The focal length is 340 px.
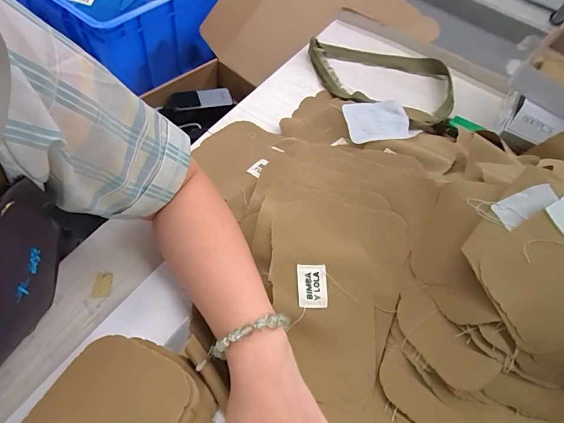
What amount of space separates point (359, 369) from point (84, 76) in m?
0.311

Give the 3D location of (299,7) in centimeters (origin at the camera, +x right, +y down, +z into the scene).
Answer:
(5.2, -59.6, 100.5)

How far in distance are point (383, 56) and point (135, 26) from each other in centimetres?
48.4

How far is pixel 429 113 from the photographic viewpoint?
21.37 inches

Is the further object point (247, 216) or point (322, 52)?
point (322, 52)

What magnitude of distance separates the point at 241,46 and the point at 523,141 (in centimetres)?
98.4

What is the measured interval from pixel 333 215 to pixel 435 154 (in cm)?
16.7

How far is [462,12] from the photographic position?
0.983 m

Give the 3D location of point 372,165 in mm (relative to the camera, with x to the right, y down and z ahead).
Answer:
(109, -56, 415)

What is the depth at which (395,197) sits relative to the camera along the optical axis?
0.369 meters

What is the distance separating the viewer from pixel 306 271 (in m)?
0.320

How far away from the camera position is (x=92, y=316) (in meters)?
0.328

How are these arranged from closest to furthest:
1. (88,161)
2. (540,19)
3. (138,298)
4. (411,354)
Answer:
(88,161), (411,354), (138,298), (540,19)

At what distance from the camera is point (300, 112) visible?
0.505 meters

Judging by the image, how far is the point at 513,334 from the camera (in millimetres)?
264

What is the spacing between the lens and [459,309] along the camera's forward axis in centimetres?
28.6

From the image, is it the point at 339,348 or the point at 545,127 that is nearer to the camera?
the point at 339,348

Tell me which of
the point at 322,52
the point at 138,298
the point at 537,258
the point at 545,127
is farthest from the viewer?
the point at 322,52

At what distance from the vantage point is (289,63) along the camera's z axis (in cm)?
57.4

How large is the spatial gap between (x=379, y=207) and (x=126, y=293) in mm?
274

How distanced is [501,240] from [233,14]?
1133 mm

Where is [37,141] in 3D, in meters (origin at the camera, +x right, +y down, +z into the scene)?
(-0.130, -0.037, 0.183)

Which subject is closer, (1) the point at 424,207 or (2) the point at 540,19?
(1) the point at 424,207
